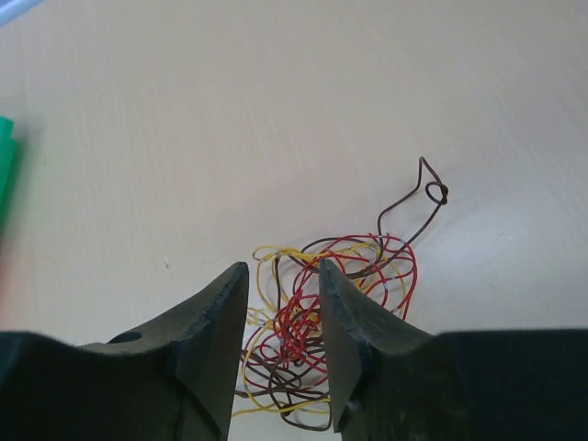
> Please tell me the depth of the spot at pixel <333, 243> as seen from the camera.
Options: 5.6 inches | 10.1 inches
10.1 inches
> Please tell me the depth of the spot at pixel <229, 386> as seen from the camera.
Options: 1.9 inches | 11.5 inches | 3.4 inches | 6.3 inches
3.4 inches
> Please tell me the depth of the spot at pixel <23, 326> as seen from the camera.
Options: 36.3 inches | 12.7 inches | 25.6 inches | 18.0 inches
12.7 inches
